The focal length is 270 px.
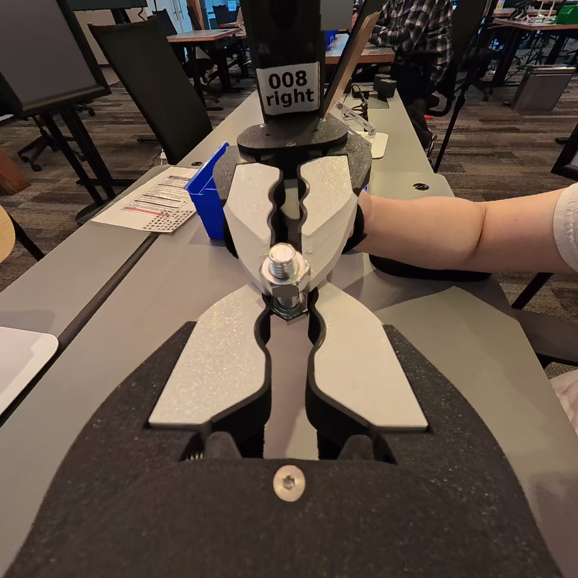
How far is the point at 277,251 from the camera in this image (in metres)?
0.092

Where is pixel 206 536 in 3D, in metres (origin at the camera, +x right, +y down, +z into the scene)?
(-0.013, 0.040, 0.042)

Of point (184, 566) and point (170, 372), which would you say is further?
point (170, 372)

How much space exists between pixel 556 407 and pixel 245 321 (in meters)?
0.360

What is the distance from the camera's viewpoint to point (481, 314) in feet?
1.171

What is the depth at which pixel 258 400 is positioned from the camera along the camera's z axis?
0.226 feet

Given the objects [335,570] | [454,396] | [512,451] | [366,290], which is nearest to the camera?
[335,570]

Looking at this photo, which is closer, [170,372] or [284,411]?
[170,372]

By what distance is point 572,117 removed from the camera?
118.82 inches

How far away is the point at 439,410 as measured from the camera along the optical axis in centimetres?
6.6

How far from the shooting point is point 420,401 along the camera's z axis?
0.223 ft

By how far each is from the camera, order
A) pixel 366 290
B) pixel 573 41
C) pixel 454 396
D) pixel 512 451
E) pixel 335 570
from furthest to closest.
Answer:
pixel 573 41 > pixel 366 290 > pixel 512 451 > pixel 454 396 > pixel 335 570

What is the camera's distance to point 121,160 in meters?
2.733

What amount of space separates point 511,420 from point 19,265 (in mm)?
2322

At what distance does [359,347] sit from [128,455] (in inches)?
2.57

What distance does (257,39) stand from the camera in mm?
153

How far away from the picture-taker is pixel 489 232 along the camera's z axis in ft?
1.100

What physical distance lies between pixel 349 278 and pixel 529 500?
0.299 m

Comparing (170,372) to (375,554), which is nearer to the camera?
(375,554)

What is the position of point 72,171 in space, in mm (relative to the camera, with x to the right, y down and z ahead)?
(-2060, -1114, 2614)

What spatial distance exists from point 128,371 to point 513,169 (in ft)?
9.834

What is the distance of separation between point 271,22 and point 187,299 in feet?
1.083

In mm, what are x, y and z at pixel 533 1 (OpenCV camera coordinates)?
(3022, -3551, 3361)
